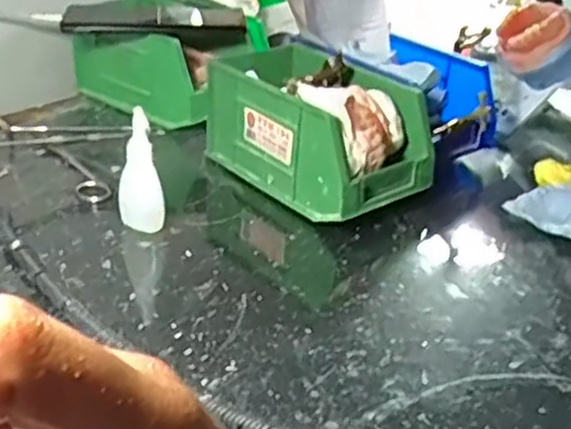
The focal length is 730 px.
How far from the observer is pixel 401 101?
56.3 cm

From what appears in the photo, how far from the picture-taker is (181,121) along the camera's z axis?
654 mm

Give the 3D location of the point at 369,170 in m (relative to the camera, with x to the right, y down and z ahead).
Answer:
(0.061, -0.032, 0.524)

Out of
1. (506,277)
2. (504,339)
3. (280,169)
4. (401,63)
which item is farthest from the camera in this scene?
(401,63)

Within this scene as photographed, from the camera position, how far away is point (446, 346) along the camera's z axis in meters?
0.42

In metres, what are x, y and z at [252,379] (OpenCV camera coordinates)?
(-0.018, 0.088, 0.389)

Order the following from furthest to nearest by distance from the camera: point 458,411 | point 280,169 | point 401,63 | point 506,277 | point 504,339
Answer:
point 401,63, point 280,169, point 506,277, point 504,339, point 458,411

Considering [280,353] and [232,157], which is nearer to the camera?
[280,353]

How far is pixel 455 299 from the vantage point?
0.46m

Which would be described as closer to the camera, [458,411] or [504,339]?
[458,411]

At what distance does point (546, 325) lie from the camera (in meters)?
0.44

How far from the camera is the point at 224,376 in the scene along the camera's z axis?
0.39m

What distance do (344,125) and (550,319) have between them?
0.18m

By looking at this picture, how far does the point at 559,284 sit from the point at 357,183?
15.1 centimetres

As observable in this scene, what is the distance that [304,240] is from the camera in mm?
516

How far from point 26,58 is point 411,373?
1.676 ft

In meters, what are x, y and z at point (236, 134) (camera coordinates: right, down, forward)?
(-0.039, -0.065, 0.588)

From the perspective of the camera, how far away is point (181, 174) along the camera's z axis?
2.178ft

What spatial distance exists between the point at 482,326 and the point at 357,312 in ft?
0.25

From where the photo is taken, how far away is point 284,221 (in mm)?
555

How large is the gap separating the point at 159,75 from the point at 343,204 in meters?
0.25

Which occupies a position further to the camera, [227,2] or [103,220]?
[227,2]

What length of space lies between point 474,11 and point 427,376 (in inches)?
34.05
